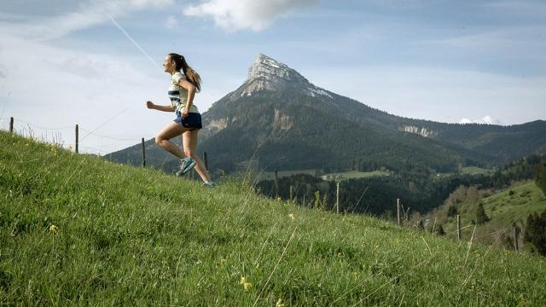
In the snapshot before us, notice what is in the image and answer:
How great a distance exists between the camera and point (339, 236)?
18.3 ft

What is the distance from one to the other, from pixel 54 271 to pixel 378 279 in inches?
110

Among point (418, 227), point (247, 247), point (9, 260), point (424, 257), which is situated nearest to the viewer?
point (9, 260)

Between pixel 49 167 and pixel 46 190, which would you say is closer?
pixel 46 190

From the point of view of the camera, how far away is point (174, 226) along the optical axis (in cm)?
457

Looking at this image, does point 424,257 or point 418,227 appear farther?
point 418,227

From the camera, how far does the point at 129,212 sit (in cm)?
462

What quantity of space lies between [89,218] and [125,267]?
1.01m

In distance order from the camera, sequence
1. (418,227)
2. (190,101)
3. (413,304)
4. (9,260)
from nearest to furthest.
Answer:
(9,260) → (413,304) → (190,101) → (418,227)

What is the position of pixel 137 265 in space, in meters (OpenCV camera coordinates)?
(-1.08, 0.90, 3.29)

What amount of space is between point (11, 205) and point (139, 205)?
4.49 ft

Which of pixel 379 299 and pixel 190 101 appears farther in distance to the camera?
pixel 190 101

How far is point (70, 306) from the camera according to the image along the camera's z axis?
261cm

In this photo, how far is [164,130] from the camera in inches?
346

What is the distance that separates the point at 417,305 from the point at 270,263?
1320 millimetres

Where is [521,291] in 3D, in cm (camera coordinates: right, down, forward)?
(286, 159, 472)

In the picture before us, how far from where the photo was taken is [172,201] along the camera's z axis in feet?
19.6

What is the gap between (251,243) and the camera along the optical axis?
435cm

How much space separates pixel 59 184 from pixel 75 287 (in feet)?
8.29

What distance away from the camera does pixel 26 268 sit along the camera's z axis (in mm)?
2902

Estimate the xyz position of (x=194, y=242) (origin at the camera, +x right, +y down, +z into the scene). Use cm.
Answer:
(-79, 90, 413)

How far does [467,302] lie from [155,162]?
11.0 meters

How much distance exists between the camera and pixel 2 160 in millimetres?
5637
